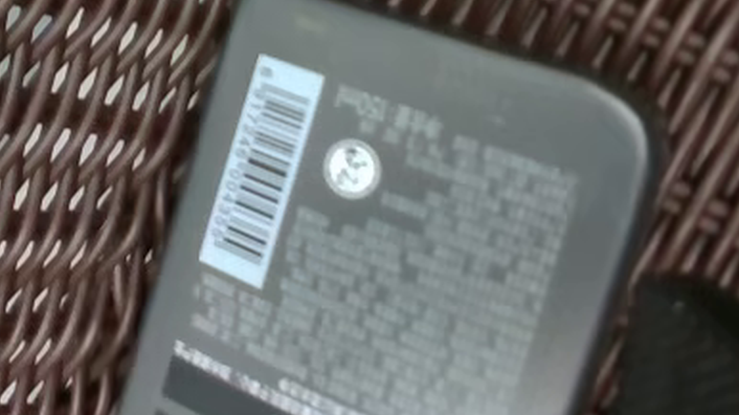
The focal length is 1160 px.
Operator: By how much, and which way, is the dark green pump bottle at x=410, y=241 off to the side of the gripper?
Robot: 2.5cm right
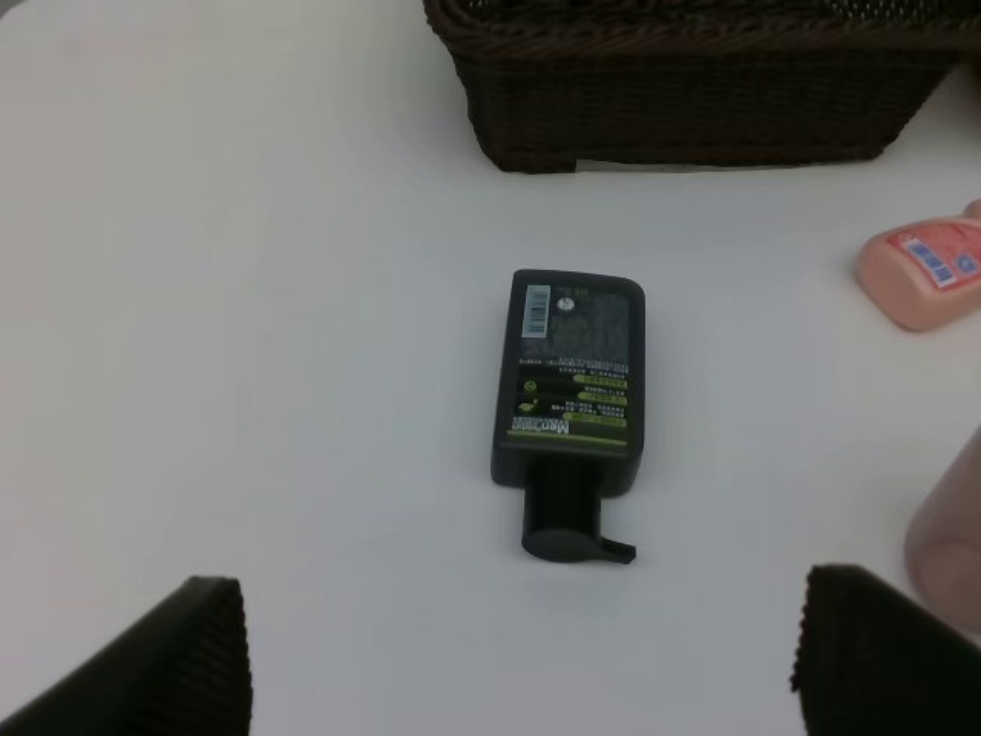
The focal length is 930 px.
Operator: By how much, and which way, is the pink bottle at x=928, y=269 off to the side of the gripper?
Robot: 20.3cm right
